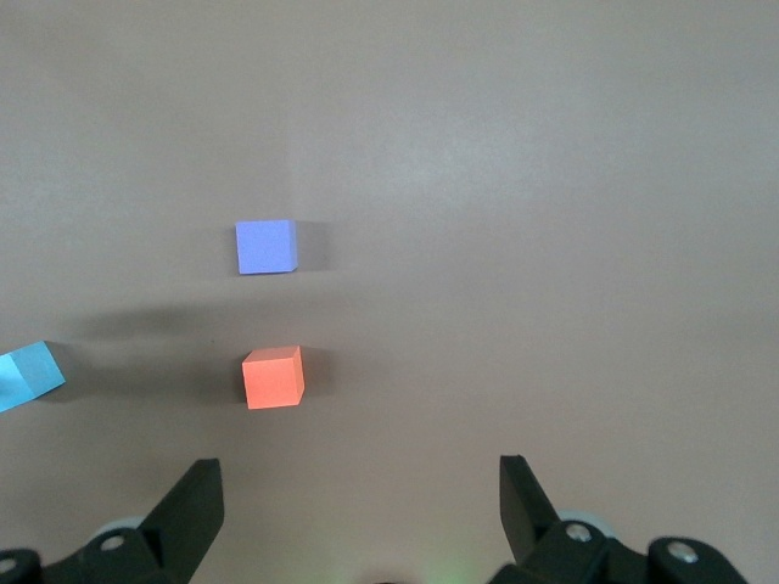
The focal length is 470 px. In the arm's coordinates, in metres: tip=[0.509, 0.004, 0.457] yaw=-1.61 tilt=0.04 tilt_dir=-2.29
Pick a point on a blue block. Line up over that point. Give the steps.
Blue block: pixel (265, 242)
Spot straight below the gripper: (369, 289)
Gap right in the picture: about -0.119 m
Gap up in the picture: about 0.064 m
Picture right, in the arm's axes = (cos(yaw), sin(yaw)) = (cos(-1.61), sin(-1.61)) = (-0.039, -0.999)
Picture up, in the arm's axes = (-sin(yaw), cos(yaw)) = (0.999, -0.039)
Move = gap right * picture right + gap up * picture up = -0.119 * (-0.039, -0.999) + 0.064 * (0.999, -0.039) = (0.069, 0.116) m
New position = tip + move = (0.509, 0.004) + (0.069, 0.116) = (0.578, 0.120) m
Length of the move = sqrt(0.069^2 + 0.116^2) = 0.135 m
Lined up to begin with (within 0.02 m)? 0.135 >= 0.02, so no
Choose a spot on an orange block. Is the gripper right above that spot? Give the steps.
Orange block: pixel (274, 383)
Spot straight below the gripper: (369, 289)
Gap right in the picture: about -0.117 m
Gap up in the picture: about -0.107 m
Picture right, in the arm's axes = (cos(yaw), sin(yaw)) = (cos(-1.61), sin(-1.61)) = (-0.039, -0.999)
Picture up, in the arm's axes = (-sin(yaw), cos(yaw)) = (0.999, -0.039)
Move = gap right * picture right + gap up * picture up = -0.117 * (-0.039, -0.999) + (-0.107) * (0.999, -0.039) = (-0.102, 0.121) m
New position = tip + move = (0.509, 0.004) + (-0.102, 0.121) = (0.407, 0.125) m
Length of the move = sqrt((-0.102)^2 + 0.121^2) = 0.158 m
Lined up (within 0.02 m)? 0.158 >= 0.02, so no
